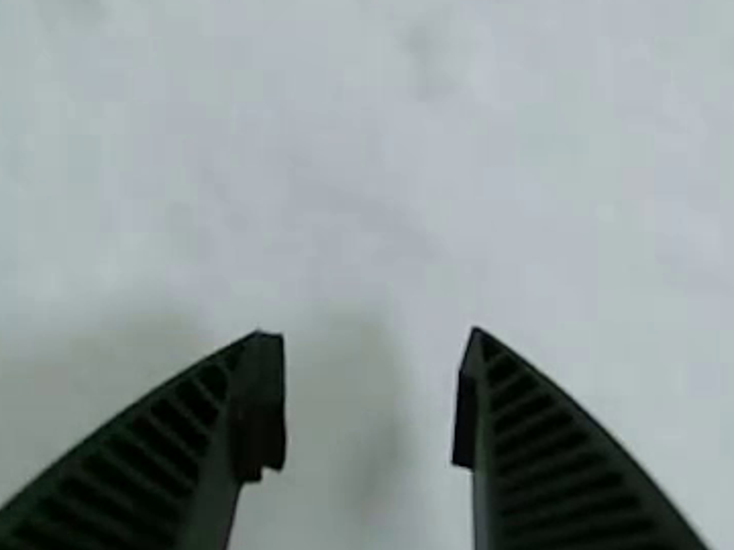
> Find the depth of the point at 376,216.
14.9 centimetres
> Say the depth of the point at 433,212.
14.9 centimetres
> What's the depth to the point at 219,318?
15.1 centimetres
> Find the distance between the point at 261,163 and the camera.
15.1 centimetres
